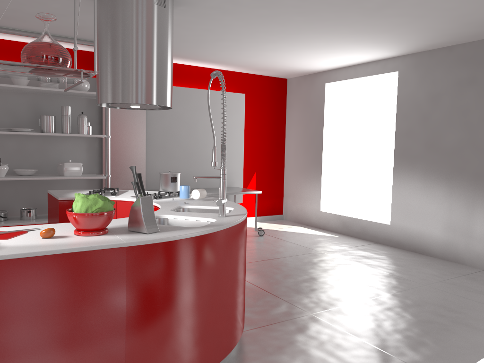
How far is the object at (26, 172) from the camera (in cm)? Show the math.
Edges: (13, 170), (37, 170)
True size ≈ 28.2 cm
Size in pixels = 37 - 13 = 24 px
Focal length ≈ 420 px
Distance from the camera = focal length × true size / size in pixels = 420 × 28.2 / 24 = 493.5 cm
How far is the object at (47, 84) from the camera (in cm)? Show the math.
Edges: (39, 83), (58, 85)
True size ≈ 22.2 cm
Size in pixels = √((58 - 39)² + (85 - 83)²) = 19 px
Distance from the camera = focal length × true size / size in pixels = 420 × 22.2 / 19 = 490.7 cm
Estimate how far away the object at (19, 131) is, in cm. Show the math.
Edges: (8, 131), (32, 131)
True size ≈ 27.5 cm
Size in pixels = 32 - 8 = 24 px
Distance from the camera = focal length × true size / size in pixels = 420 × 27.5 / 24 = 481.2 cm
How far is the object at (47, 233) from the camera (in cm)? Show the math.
Edges: (40, 235), (55, 230)
True size ≈ 7.4 cm
Size in pixels = √((55 - 40)² + (235 - 230)²) = 16 px
Distance from the camera = focal length × true size / size in pixels = 420 × 7.4 / 16 = 194.2 cm
